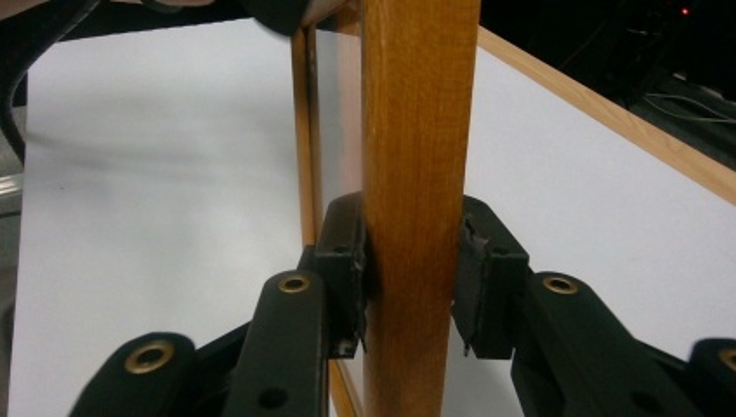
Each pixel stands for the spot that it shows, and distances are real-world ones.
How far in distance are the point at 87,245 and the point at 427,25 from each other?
0.278 meters

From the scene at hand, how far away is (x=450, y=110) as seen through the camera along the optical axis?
0.071 meters

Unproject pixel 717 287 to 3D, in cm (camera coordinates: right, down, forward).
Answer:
(23.9, 5.4, 25.5)

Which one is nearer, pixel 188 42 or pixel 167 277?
pixel 167 277

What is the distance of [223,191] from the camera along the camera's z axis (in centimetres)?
29.3

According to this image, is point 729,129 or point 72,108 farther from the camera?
point 729,129

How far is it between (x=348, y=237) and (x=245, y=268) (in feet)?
0.612

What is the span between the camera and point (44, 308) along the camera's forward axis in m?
0.219

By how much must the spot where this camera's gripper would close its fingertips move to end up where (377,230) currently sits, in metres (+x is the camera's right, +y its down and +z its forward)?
(-0.007, -0.002, -0.032)

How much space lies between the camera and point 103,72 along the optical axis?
40.5 cm

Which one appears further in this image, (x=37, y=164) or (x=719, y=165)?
(x=719, y=165)

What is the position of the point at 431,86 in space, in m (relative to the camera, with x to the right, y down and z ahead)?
(0.012, -0.022, 0.069)

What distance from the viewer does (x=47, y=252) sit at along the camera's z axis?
245mm

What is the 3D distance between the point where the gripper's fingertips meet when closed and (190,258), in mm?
188

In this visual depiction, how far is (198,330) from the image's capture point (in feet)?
0.703

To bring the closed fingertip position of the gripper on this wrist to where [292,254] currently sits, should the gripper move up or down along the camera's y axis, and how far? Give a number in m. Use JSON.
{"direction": "down", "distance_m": 0.025}

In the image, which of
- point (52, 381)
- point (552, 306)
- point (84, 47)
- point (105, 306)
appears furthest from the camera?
point (84, 47)

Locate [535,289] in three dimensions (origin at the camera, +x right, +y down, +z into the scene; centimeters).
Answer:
(3.1, 1.5, 6.9)

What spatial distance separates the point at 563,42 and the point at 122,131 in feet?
5.013

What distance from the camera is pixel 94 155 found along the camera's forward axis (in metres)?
0.314

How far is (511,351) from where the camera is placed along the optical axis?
0.079m

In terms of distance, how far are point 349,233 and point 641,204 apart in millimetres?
324

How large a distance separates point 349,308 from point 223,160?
0.908 ft

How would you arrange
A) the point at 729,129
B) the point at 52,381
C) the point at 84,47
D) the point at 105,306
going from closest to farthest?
the point at 52,381 < the point at 105,306 < the point at 84,47 < the point at 729,129

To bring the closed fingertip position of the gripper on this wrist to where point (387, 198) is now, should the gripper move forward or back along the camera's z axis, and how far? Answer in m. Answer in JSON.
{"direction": "back", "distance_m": 0.036}

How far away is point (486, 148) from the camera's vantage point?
1.148 ft

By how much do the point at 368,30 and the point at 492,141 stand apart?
315mm
